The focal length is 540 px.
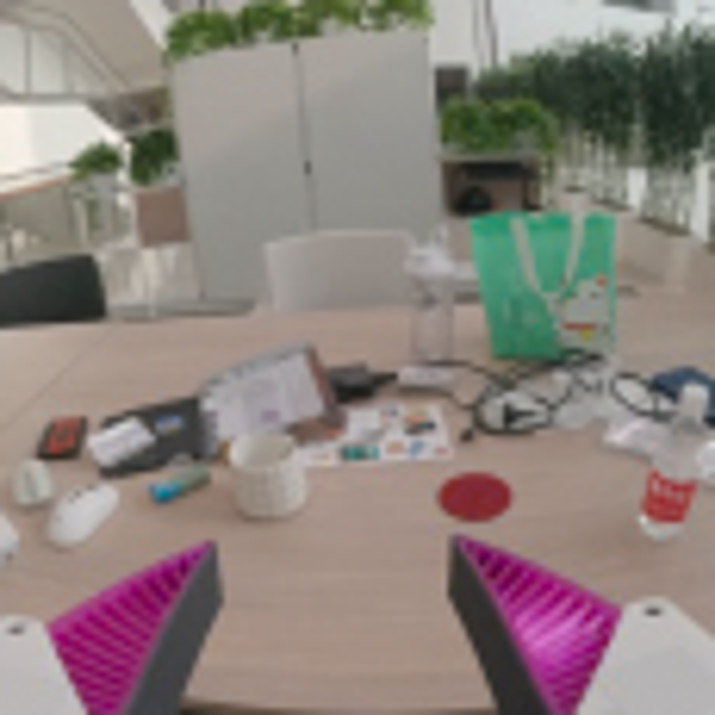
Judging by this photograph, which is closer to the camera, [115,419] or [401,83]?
[115,419]

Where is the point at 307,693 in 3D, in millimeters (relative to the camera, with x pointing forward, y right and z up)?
(391, -38, -282)

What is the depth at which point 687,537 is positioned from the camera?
19.59 inches

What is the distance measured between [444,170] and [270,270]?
208.7 centimetres

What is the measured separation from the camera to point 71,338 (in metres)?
1.26

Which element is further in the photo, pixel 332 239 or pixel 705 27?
pixel 705 27

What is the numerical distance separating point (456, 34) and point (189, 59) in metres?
4.78

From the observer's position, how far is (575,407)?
30.50 inches

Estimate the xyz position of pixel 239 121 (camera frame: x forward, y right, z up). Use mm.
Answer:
(2851, -667, 1349)

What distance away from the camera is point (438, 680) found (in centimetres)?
39.4

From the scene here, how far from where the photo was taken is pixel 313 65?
8.925ft

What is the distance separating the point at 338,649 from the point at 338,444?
0.34m

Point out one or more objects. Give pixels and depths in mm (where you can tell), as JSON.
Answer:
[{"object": "small white cup", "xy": [264, 469]}, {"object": "flat red disc", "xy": [475, 494], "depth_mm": 627}, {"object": "white cabinet", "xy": [307, 133], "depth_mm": 2882}, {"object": "large light wooden table", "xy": [320, 562], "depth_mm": 542}, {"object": "green see-through container", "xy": [544, 282]}]

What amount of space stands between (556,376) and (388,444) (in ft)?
1.05

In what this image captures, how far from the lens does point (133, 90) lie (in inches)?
239.66

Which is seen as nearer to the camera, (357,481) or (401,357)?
(357,481)

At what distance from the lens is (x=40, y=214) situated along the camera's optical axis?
14.306 feet

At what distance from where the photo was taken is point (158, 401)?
91.4 cm
